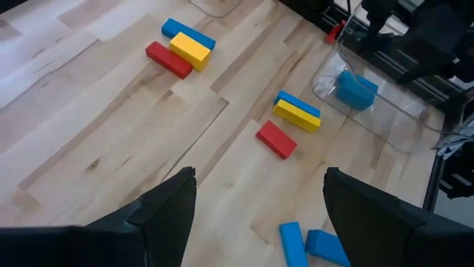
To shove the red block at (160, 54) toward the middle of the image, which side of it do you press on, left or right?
left
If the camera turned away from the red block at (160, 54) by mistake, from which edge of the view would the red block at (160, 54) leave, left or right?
left
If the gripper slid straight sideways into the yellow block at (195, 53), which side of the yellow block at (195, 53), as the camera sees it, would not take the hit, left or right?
left
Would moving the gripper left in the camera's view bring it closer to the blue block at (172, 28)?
yes
